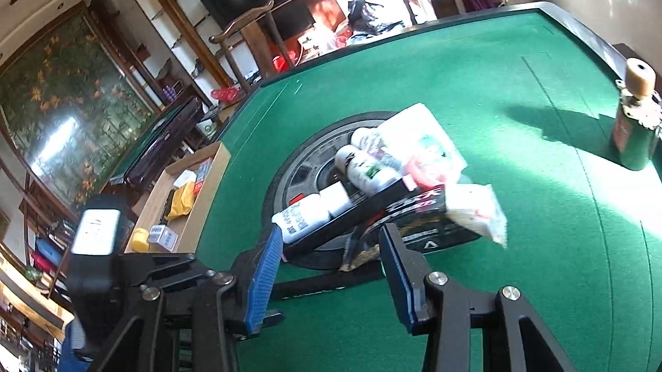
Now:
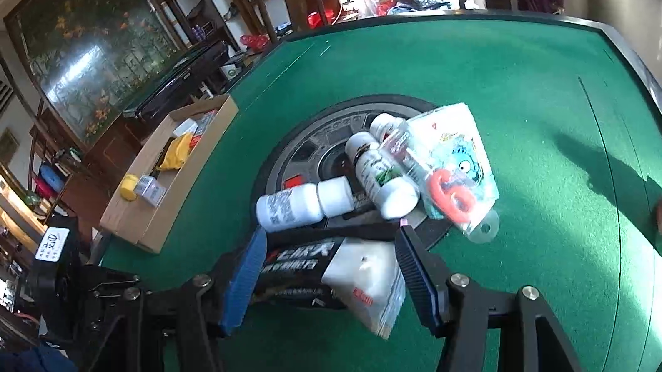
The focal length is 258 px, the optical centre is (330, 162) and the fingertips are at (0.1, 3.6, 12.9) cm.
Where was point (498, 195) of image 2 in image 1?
[466, 163]
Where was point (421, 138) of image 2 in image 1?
[390, 137]
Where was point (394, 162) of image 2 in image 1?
[375, 160]
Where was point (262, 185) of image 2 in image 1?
[269, 211]
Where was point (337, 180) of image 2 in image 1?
[335, 185]
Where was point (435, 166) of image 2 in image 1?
[408, 155]
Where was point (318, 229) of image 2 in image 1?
[328, 226]
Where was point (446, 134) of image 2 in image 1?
[411, 129]
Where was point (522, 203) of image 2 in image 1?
[487, 166]
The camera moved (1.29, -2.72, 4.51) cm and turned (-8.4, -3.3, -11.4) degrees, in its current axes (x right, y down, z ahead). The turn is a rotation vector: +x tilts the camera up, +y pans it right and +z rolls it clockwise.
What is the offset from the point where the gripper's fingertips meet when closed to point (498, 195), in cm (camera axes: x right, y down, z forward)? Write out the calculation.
In image 1: (466, 163)
Lens distortion: large, but it has little effect on this depth
Corrected for the turn = (466, 163) rotated by (8.4, 3.3, 11.4) degrees = (487, 154)
Shift in y = 154 - 195 = -41 px
Pixels from centre = 154 - 162 = -8 px
Depth = (focal length * move down - pixels from centre * move ahead) / shift = (258 * (-2.72) - (-8) * 4.51) / (-41) = (-701.76 - (-36.08)) / (-41) = -665.68 / (-41) = 16.2 cm
Right of the camera: about 12.5 cm
Down from the camera: about 2.4 cm
From the fingertips = (right, down, depth) - fingertips = (12.5, 2.4, 16.2) - (0.1, 3.6, 12.9) = (12.4, -1.2, 3.3) cm
Between the fingers? no
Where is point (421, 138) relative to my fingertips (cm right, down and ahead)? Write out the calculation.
In image 1: (390, 137)
Lens distortion: small
Corrected for the turn = (390, 137) rotated by (8.4, 3.3, 11.4) degrees = (415, 112)
Shift in y = 112 - 138 = -26 px
Pixels from centre = 112 - 162 = -50 px
Depth = (focal length * move down - pixels from centre * move ahead) / shift = (258 * (-2.72) - (-50) * 4.51) / (-26) = (-701.76 - (-225.5)) / (-26) = -476.26 / (-26) = 18.3 cm
Right of the camera: about 6.8 cm
Down from the camera: about -1.8 cm
From the fingertips = (right, down, depth) - fingertips = (6.8, -1.8, 18.3) - (0.1, 3.6, 12.9) = (6.7, -5.4, 5.4) cm
Between the fingers? no
